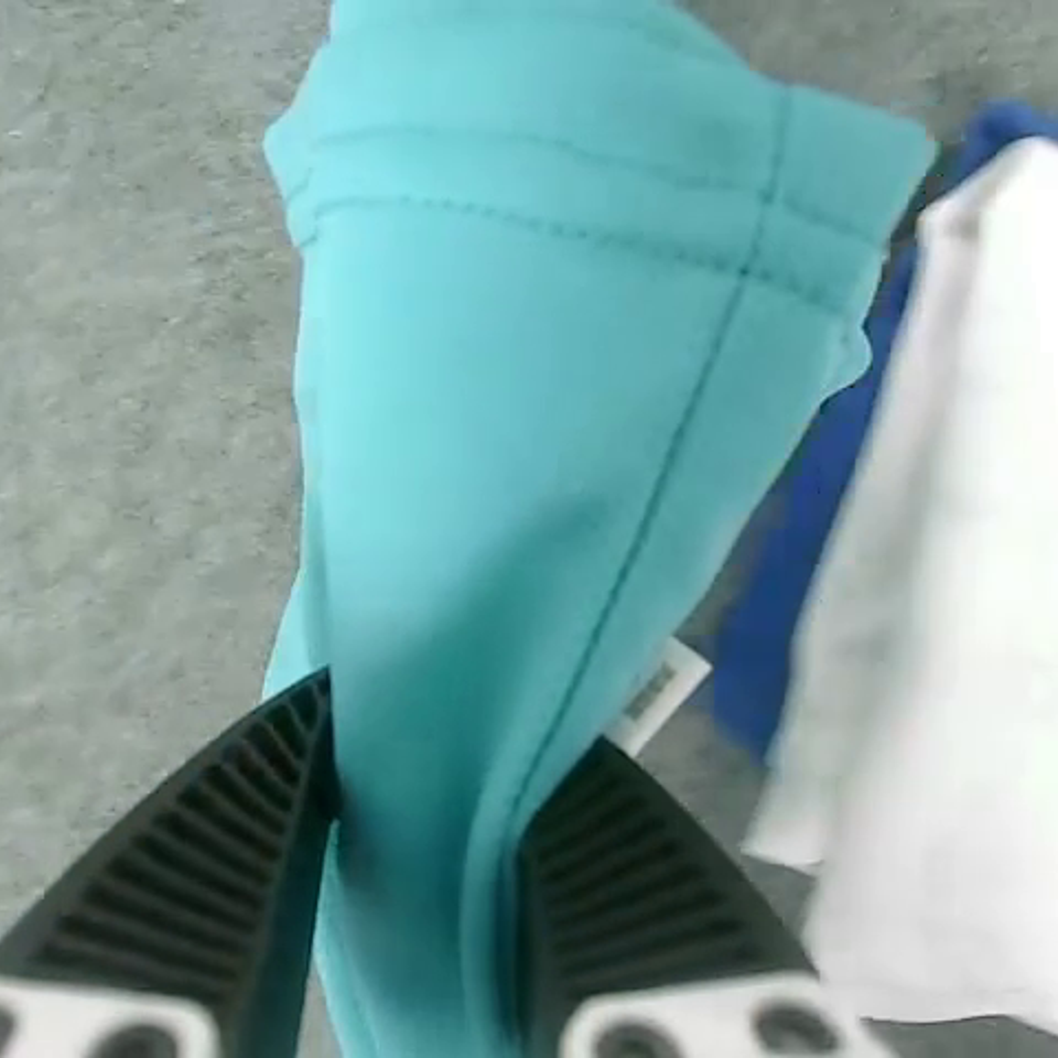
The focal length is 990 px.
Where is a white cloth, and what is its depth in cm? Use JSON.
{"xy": [999, 552], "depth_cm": 19.1}
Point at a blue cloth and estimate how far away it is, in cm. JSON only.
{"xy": [772, 627], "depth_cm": 23.7}
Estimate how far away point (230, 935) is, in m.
0.09
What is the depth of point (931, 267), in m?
0.21
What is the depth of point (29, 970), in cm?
7.9
